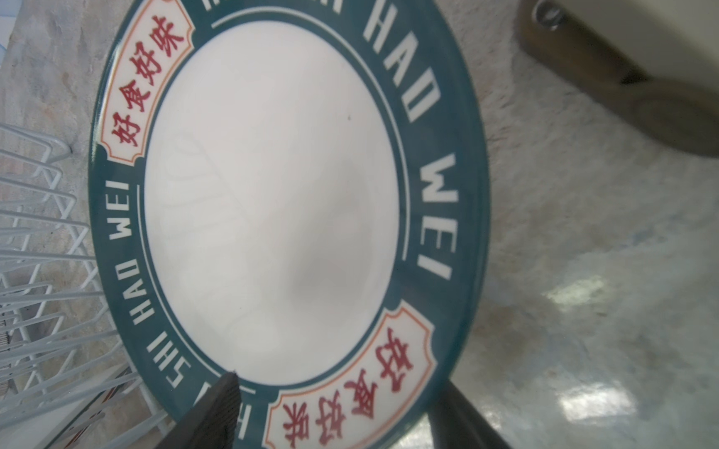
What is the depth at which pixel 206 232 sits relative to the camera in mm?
138

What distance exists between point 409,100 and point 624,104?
5.9 centimetres

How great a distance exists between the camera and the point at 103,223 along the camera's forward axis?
0.146m

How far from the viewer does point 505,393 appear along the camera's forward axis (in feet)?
0.355

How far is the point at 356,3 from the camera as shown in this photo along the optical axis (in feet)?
0.284

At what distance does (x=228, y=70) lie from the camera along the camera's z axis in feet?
0.390

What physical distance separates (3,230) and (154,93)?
0.311 meters

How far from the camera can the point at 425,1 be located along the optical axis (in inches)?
2.94

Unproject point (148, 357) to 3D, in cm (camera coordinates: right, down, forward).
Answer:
(-11.3, 6.6, 13.8)

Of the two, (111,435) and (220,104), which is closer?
(220,104)

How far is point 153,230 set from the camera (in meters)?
0.147

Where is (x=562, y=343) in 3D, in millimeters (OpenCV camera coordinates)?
(68, 38, 101)

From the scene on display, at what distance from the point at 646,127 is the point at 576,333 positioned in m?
0.061

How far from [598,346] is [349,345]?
0.081 metres

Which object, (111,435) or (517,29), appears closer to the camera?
(517,29)

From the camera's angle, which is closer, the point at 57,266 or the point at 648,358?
the point at 648,358

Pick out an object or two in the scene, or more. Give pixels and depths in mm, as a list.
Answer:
- green-rimmed lettered plate [270, 196]: 123 mm

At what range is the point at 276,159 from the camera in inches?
4.70
